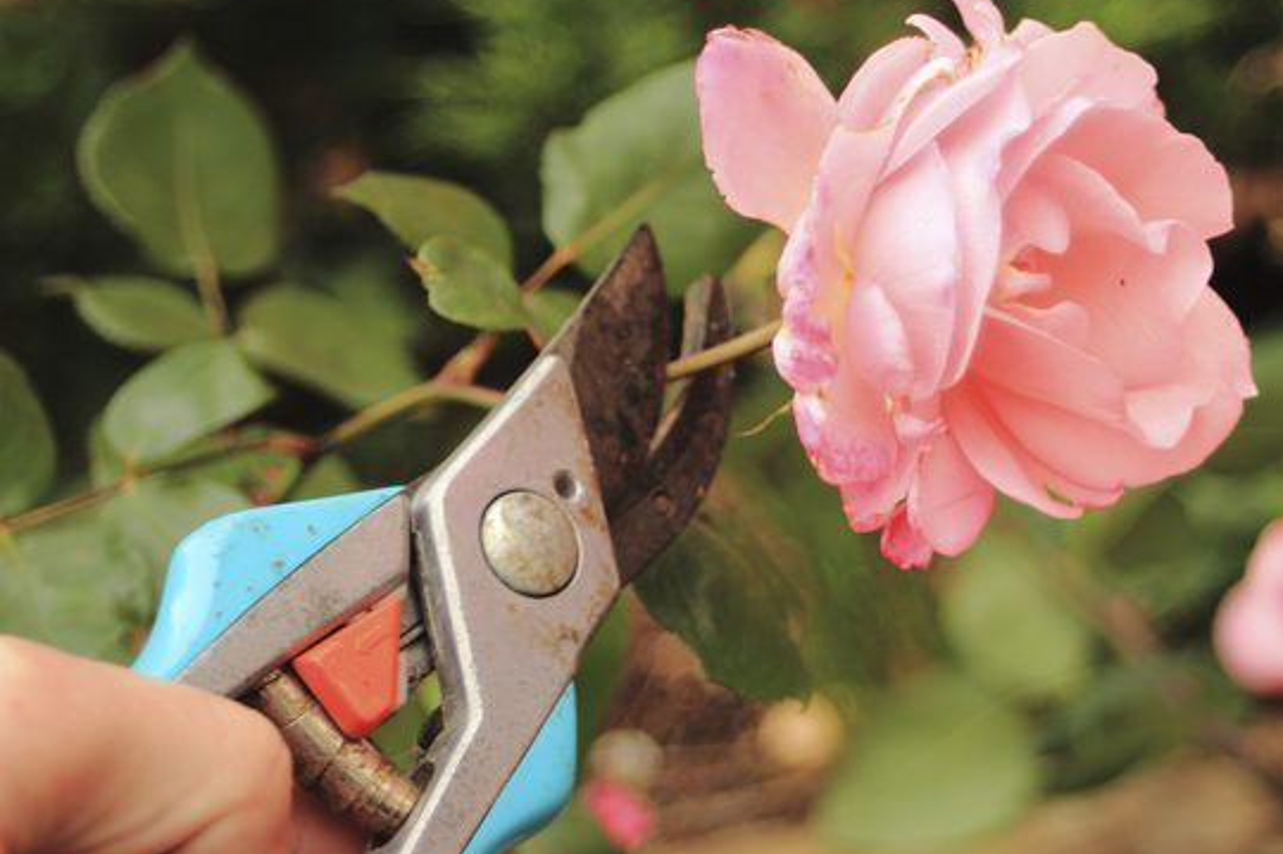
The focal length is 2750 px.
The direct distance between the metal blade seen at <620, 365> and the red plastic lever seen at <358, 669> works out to 75 millimeters.
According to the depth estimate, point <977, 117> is 434 millimeters from the camera.
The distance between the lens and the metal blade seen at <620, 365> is 477 millimeters.
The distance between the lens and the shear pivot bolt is 459 millimeters.
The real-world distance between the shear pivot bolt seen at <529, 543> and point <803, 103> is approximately 86 millimeters.
